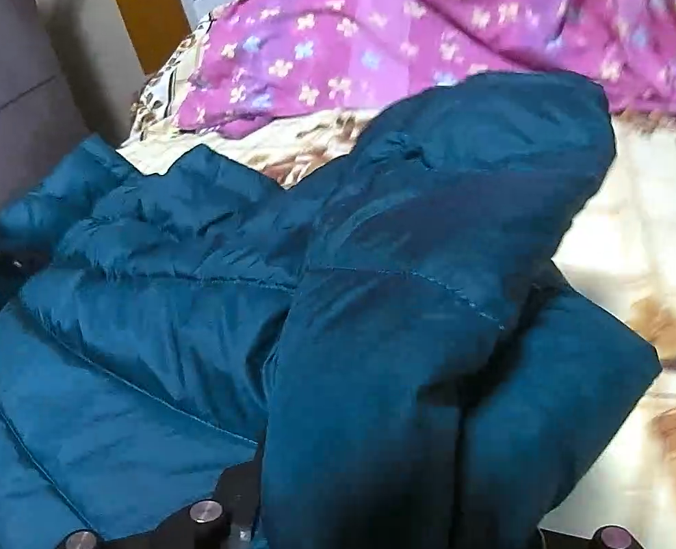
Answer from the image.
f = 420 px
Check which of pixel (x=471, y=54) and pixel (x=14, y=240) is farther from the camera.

Farther: pixel (x=471, y=54)

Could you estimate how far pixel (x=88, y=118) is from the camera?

Roughly 166.0 cm from the viewpoint.

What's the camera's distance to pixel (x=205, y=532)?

It's about 6.6 cm away.

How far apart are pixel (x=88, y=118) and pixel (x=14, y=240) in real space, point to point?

~177.4 cm

